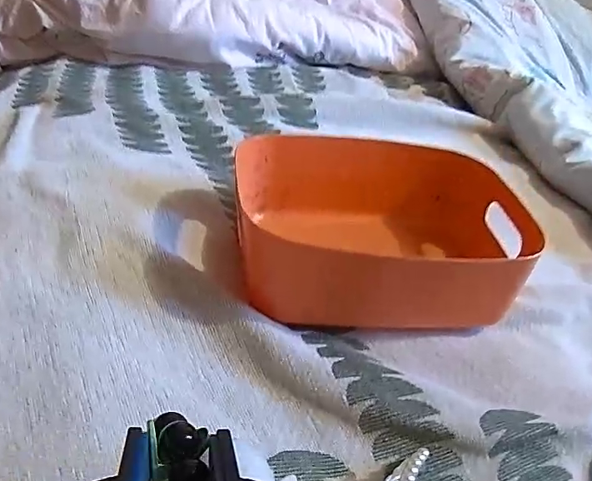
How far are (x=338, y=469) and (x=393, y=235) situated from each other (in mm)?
214

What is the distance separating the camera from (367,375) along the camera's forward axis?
10.58 inches

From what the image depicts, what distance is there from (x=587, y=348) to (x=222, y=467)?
349 millimetres

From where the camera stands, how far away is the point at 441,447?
0.246m

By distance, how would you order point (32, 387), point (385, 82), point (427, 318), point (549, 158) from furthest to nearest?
point (385, 82), point (549, 158), point (427, 318), point (32, 387)

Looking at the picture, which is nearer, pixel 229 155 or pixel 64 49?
pixel 229 155

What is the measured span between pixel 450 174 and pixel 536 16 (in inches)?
31.71

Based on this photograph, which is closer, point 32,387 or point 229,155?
point 32,387

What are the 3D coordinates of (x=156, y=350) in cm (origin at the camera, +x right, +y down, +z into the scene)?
(-7.2, 5.7, 25.6)

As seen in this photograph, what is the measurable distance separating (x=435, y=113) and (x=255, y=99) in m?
0.243

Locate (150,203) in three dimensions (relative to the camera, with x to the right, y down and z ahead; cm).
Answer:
(-10.4, -2.8, 36.1)

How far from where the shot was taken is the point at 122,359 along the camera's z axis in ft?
0.800

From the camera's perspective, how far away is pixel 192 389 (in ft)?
0.802

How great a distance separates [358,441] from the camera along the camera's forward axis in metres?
0.248

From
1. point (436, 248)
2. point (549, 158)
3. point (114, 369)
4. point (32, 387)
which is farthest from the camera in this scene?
point (549, 158)

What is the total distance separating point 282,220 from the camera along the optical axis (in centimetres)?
39.5

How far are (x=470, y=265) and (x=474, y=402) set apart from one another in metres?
0.075

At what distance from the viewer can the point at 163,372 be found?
0.806ft

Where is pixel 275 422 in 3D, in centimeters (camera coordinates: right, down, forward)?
(-0.8, 8.9, 24.4)

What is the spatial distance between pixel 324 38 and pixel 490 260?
53.7 cm

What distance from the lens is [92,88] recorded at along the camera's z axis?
56.4cm

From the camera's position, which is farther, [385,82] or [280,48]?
[385,82]

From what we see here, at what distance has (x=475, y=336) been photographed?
0.326 m
